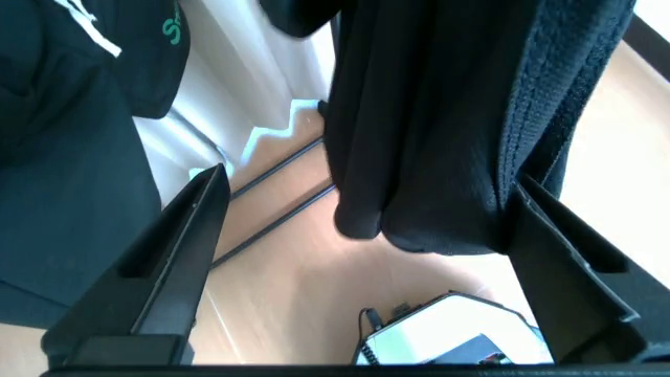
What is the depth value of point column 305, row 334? About 105.2 cm
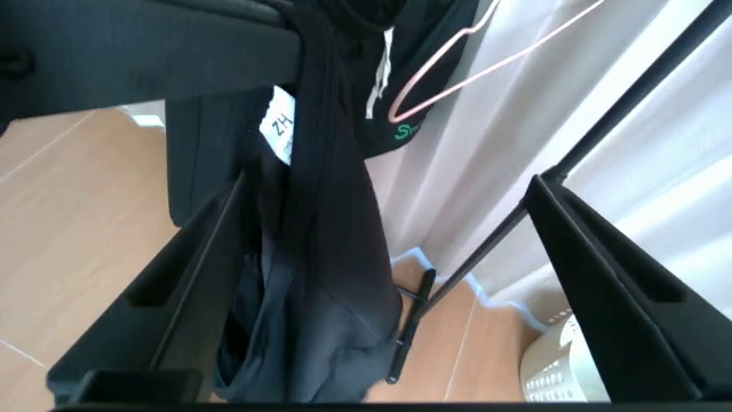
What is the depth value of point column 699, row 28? About 33.5 cm
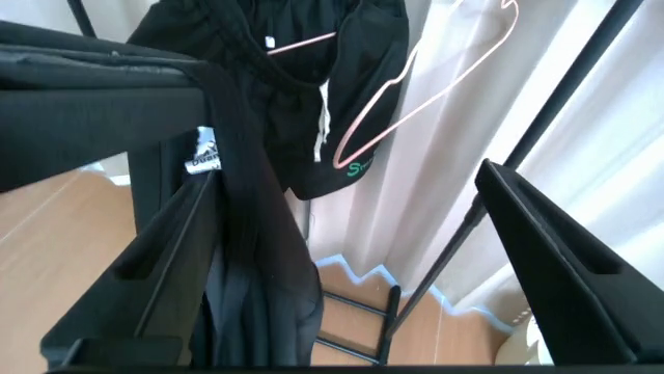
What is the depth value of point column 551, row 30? About 50.1 cm
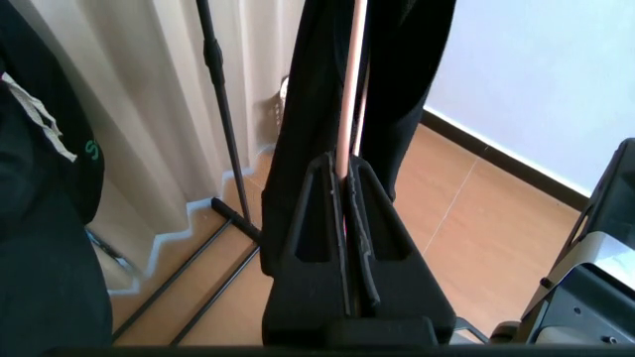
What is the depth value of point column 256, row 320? About 110.6 cm
